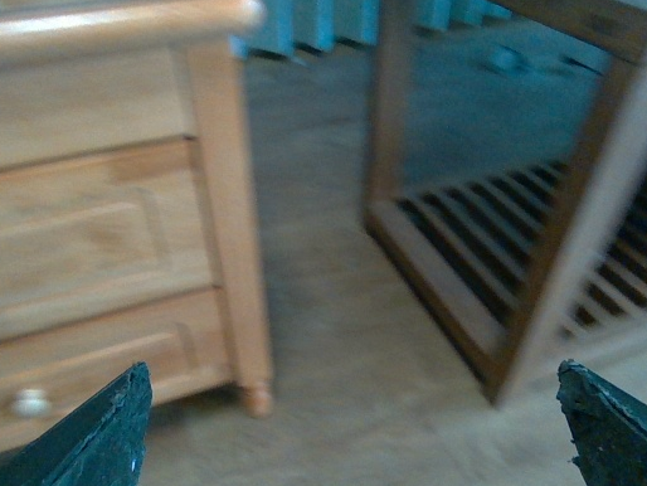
(1) How far back from the lens is the wooden slatted-shelf table at (530,207) (millimetres)?
Solution: 857
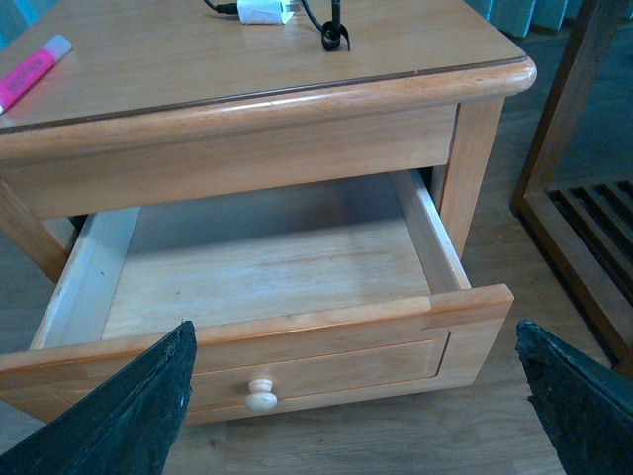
(2) How far back from the lens is pixel (379,237) (millimetres)?
Solution: 449
